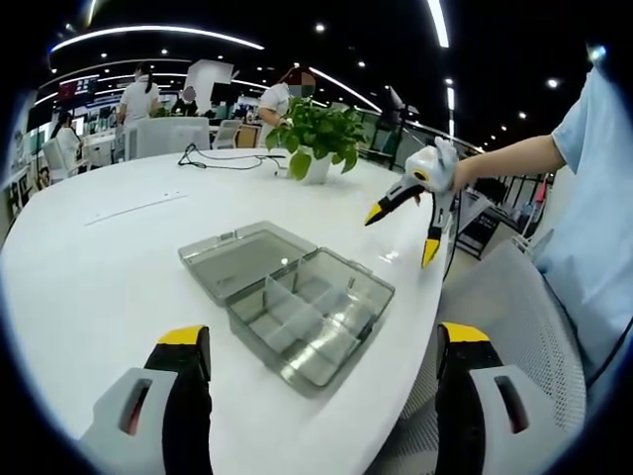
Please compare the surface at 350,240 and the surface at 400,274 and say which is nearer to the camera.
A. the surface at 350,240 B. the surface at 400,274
B.

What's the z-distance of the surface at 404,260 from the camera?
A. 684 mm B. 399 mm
B.

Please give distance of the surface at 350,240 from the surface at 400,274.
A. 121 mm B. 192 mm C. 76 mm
A.

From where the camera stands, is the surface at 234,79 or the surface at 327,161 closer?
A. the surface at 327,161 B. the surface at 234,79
A.

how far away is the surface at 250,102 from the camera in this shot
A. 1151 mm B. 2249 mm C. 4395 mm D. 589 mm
C.

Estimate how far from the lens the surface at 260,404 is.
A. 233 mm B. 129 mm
B.

